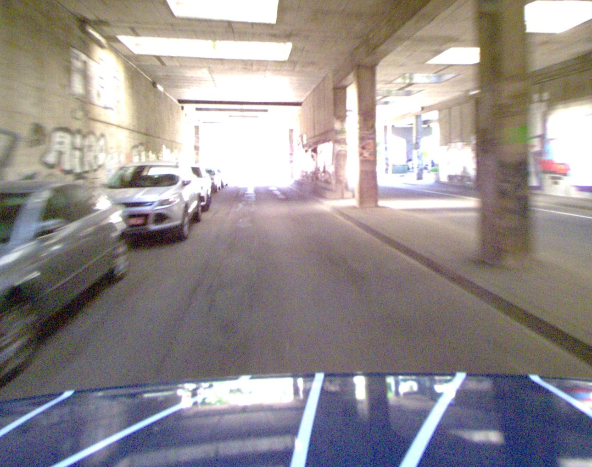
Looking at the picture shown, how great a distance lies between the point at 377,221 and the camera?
414 inches

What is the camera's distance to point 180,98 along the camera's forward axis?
896 inches

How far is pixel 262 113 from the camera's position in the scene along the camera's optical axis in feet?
92.1

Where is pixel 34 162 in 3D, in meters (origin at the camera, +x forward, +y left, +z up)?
(8.12, 4.93, 1.39)

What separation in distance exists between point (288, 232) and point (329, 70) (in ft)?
23.0

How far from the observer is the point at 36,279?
3731 mm

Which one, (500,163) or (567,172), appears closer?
(500,163)

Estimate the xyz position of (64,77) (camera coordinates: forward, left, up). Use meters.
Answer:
(9.11, 5.10, 3.46)

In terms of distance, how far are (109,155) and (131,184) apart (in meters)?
2.24

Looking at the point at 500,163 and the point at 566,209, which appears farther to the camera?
the point at 566,209

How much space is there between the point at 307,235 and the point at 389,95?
1459 centimetres

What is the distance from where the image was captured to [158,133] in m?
18.6

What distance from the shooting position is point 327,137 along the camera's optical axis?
1677 centimetres

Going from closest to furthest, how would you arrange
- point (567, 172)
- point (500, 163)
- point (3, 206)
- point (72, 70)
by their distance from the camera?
point (3, 206), point (500, 163), point (72, 70), point (567, 172)

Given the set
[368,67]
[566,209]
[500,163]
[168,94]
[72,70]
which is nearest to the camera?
[500,163]

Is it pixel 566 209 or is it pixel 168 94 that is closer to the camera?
pixel 566 209

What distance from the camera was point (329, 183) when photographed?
54.7ft

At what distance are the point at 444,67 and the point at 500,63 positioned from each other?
1011cm

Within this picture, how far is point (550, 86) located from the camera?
14.9 metres

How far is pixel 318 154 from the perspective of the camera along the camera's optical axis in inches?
758

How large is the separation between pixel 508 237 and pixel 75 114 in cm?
945

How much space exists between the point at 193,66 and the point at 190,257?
865 centimetres

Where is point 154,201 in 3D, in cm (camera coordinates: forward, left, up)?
(813, 266, 65)
